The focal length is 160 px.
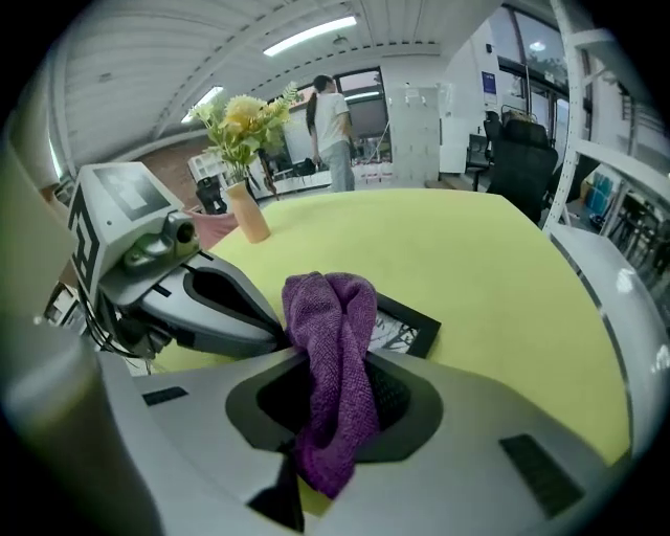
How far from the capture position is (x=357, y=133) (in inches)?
116.12

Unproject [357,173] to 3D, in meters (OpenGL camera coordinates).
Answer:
(0.506, 2.154, -3.280)

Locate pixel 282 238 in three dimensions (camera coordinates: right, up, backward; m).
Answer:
(-0.114, 0.064, -0.328)

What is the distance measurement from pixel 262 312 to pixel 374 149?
13.578 feet

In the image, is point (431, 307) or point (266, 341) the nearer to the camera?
point (266, 341)

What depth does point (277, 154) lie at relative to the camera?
3705 millimetres

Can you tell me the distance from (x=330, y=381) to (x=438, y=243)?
23.9 cm

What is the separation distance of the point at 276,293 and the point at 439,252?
0.235 meters

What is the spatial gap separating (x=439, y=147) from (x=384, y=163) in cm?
114.6

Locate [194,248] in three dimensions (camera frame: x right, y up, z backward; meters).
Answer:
(-0.128, 0.018, -0.116)

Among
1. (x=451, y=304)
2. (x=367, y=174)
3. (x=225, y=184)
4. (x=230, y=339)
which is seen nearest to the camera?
(x=230, y=339)

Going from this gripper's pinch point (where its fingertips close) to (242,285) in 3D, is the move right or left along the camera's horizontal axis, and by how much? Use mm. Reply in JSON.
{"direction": "left", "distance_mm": 78}

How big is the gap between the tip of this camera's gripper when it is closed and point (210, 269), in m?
0.115

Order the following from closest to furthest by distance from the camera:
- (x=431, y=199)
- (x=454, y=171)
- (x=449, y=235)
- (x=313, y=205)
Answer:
(x=449, y=235)
(x=431, y=199)
(x=313, y=205)
(x=454, y=171)

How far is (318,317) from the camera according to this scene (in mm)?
96

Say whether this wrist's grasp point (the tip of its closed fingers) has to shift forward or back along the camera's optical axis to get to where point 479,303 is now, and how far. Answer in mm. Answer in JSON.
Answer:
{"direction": "forward", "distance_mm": 27}

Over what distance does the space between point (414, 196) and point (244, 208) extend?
41.1cm

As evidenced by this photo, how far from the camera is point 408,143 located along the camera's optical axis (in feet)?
7.576

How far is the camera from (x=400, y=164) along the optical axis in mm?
2612

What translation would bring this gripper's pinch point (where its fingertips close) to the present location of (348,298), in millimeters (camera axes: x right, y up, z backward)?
(16, 32, -1)

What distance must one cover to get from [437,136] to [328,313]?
355.7cm

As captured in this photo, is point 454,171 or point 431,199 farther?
point 454,171

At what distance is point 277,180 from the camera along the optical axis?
157.29 inches

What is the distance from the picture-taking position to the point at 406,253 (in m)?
0.215

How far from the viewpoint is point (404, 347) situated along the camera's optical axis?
0.114m

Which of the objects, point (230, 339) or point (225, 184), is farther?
point (225, 184)

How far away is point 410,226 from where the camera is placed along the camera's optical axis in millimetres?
266
